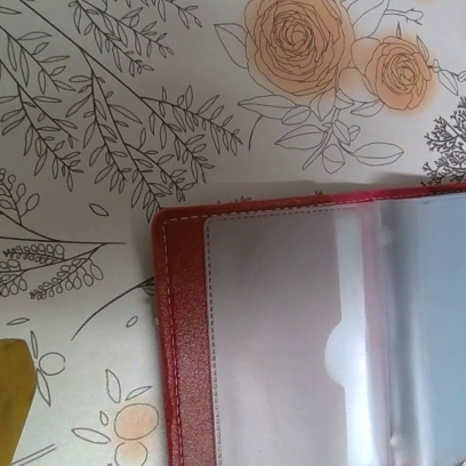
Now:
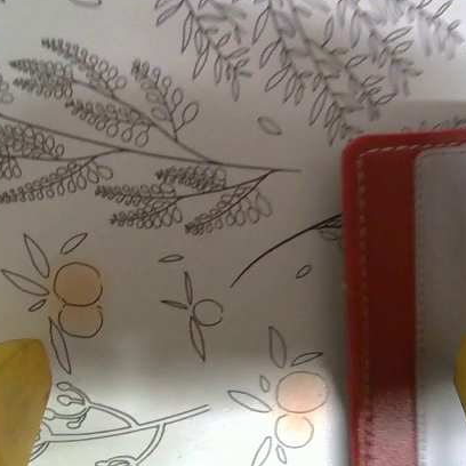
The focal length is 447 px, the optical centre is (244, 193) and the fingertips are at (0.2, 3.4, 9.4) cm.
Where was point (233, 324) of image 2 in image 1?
[74, 371]
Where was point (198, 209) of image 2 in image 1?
[41, 279]
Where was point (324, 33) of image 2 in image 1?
[140, 139]
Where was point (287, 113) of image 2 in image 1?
[113, 199]
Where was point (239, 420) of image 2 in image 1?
[83, 454]
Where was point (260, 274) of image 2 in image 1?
[96, 327]
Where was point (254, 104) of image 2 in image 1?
[85, 194]
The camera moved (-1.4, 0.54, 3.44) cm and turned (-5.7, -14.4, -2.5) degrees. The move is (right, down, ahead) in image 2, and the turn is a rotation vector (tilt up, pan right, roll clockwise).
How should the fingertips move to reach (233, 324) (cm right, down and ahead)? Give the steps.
Match in image 1: (74, 371)
Lens distortion: small
Without the rotation = (74, 371) rotated by (5.7, 14.4, 2.5) degrees = (191, 308)
Shift in x = 191 - 233 = -42 px
Pixels from centre = 191 - 244 = -53 px
Depth = (focal length · move right - pixels from centre · move ahead) / shift = (447 · (-1.4) - (-53) · 3.44) / (-42) = (-625.8 - (-182.32)) / (-42) = -443.48 / (-42) = 10.6 cm
Right of the camera = (x - centre x) · depth / focal length = (233 - 244) · 10.6 / 447 = -0.3 cm
Down from the camera = (y - centre y) · depth / focal length = (324 - 193) · 10.6 / 447 = 3.1 cm
From the fingertips = (right, down, depth) - fingertips = (-0.3, 3.1, 10.6) - (0.2, 3.4, 9.4) = (-0.5, -0.3, 1.2) cm
If I closed now, would that point be between the fingertips? maybe
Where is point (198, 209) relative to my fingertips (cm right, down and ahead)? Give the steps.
Match in image 1: (41, 279)
Lens distortion: small
Without the rotation = (41, 279) rotated by (5.7, 14.4, 2.5) degrees = (164, 223)
Shift in x = 164 - 198 = -34 px
Pixels from centre = 164 - 244 = -80 px
Depth = (focal length · move right - pixels from centre · move ahead) / shift = (447 · (-1.4) - (-80) · 3.44) / (-34) = (-625.8 - (-275.2)) / (-34) = -350.6 / (-34) = 10.3 cm
Right of the camera = (x - centre x) · depth / focal length = (198 - 244) · 10.3 / 447 = -1.1 cm
Down from the camera = (y - centre y) · depth / focal length = (209 - 193) · 10.3 / 447 = 0.4 cm
From the fingertips = (right, down, depth) - fingertips = (-1.1, 0.4, 10.3) - (0.2, 3.4, 9.4) = (-1.3, -3.0, 0.9) cm
If I closed now, would that point be between the fingertips? no
